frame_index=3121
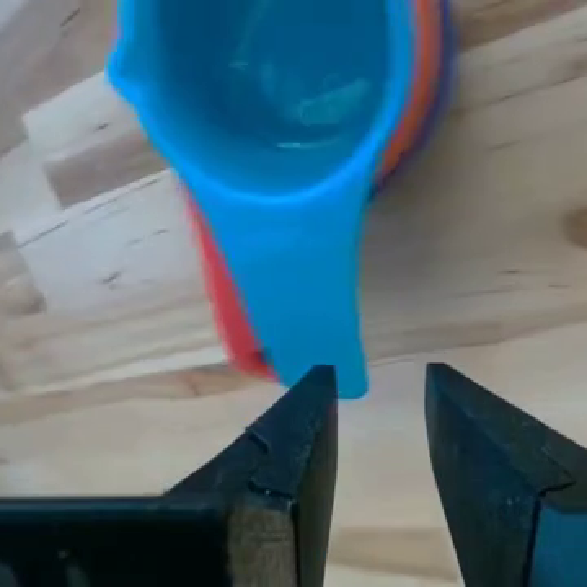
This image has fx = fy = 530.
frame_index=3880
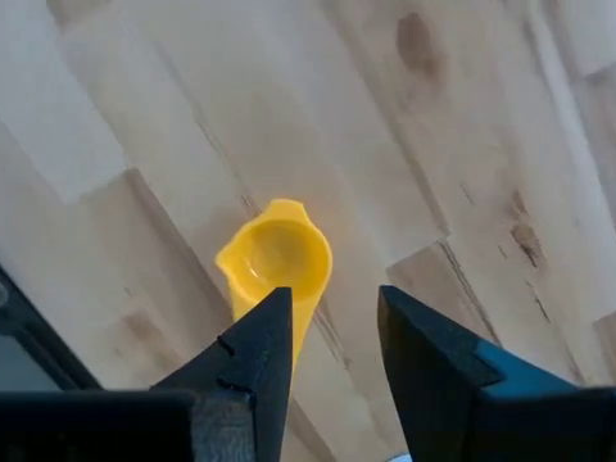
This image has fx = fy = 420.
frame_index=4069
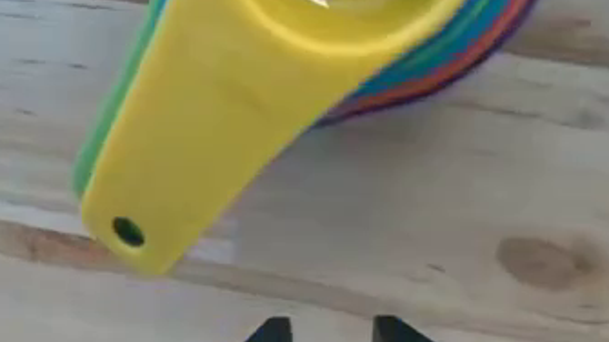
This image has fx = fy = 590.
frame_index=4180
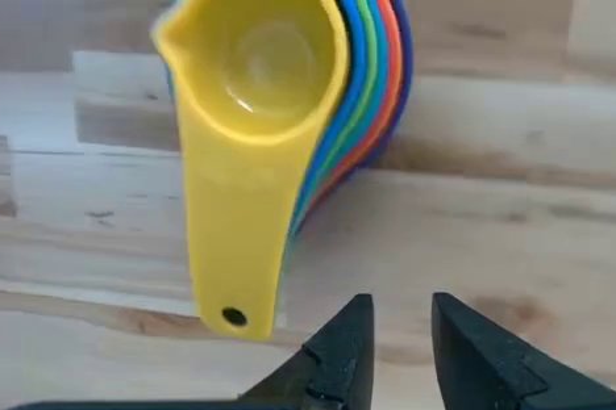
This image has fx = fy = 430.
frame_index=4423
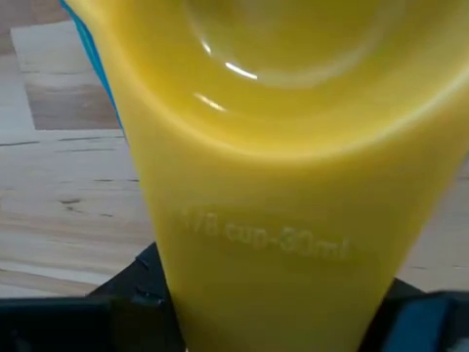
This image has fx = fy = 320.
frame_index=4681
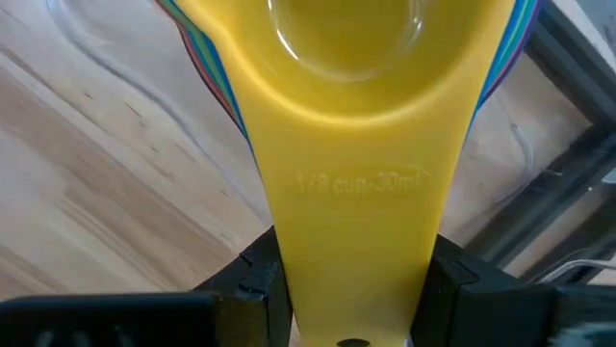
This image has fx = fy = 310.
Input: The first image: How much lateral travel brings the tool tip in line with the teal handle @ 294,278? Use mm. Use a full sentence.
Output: In the left-right direction, the teal handle @ 294,278 is displaced from the claw by 21 mm left.
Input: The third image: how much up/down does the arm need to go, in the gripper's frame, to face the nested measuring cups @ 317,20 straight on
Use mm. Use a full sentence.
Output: For the arm to point straight at the nested measuring cups @ 317,20, its up/down shift in the gripper's own frame is 55 mm up.
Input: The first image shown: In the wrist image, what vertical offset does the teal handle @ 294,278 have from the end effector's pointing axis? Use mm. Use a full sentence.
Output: The TCP, moving up or down in the tool frame to center on the teal handle @ 294,278, needs to go 11 mm up.
